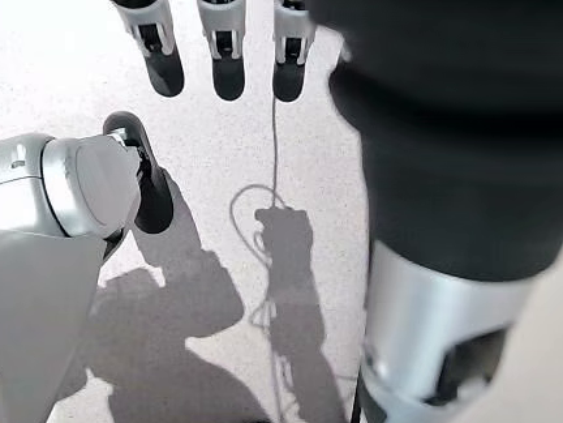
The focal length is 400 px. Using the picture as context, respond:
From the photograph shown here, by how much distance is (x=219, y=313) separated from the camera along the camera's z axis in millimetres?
685

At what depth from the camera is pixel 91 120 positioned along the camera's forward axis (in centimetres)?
58.4

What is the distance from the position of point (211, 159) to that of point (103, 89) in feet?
0.632

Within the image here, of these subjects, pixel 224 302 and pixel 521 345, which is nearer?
pixel 521 345

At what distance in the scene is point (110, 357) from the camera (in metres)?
0.656

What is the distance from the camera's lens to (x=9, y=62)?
1.780 feet

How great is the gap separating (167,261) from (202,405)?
0.265 metres

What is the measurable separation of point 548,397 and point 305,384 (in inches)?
15.74

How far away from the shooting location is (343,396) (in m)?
0.757

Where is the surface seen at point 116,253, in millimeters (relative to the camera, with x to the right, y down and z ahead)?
(-274, 70, 637)

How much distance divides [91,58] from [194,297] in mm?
408

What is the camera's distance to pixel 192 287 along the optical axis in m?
0.670

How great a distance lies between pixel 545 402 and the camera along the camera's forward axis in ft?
1.403

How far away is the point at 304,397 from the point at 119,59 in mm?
650

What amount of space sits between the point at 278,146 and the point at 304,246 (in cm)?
17.8

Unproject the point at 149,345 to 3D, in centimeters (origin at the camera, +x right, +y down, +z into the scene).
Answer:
(-22.8, 22.8, 66.6)

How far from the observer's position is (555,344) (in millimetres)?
419

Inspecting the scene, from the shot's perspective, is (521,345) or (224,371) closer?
(521,345)

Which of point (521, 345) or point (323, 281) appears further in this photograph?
point (323, 281)

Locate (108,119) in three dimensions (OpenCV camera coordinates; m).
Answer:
(-0.265, -0.140, 0.588)

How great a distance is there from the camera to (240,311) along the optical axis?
692 mm
